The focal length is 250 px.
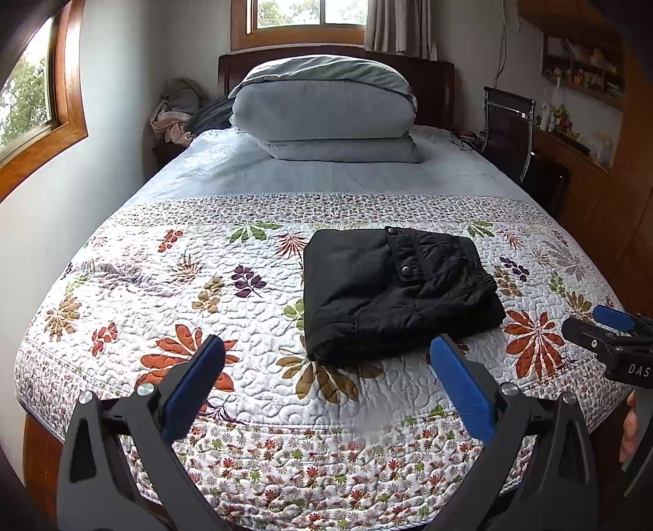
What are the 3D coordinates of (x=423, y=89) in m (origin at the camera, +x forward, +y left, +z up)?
(1.426, -0.705, 1.339)

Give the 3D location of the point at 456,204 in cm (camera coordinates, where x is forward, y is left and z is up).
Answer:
(73.4, -42.3, 21.5)

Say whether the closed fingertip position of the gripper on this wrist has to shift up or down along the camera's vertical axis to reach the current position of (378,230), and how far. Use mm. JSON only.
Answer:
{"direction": "up", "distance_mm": 105}

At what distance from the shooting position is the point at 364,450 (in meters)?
0.261

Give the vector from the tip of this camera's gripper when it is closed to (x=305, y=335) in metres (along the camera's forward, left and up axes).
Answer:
(0.233, 0.034, -0.063)

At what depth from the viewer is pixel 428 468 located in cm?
23.3

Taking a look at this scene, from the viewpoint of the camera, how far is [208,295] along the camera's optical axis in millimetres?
445

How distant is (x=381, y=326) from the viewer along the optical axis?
0.324m

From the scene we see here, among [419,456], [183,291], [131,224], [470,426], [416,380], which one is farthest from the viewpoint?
[131,224]

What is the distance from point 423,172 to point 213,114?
131.4 cm

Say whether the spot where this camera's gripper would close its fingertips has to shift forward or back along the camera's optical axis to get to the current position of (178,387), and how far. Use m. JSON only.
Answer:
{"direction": "back", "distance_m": 0.062}

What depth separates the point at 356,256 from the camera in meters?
0.415

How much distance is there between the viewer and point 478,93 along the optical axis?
1.484m

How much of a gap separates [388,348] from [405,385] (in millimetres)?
63

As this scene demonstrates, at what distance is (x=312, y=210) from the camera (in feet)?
2.278

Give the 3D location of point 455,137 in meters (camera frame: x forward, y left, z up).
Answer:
(1.432, -0.893, 0.929)

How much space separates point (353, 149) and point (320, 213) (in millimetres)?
359

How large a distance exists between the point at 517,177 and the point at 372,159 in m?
0.979

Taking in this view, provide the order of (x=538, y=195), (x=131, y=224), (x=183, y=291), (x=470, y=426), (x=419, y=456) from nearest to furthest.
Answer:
(x=470, y=426) < (x=419, y=456) < (x=183, y=291) < (x=131, y=224) < (x=538, y=195)

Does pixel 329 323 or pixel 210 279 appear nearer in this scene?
pixel 329 323

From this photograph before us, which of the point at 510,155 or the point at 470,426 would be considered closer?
the point at 470,426

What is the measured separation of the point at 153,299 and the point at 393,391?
0.481 metres

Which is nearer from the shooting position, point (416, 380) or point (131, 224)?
point (416, 380)

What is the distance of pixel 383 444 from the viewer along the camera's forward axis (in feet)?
0.870

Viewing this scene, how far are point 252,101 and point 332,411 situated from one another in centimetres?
88.3

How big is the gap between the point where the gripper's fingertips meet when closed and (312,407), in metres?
0.229

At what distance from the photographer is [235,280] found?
18.99 inches
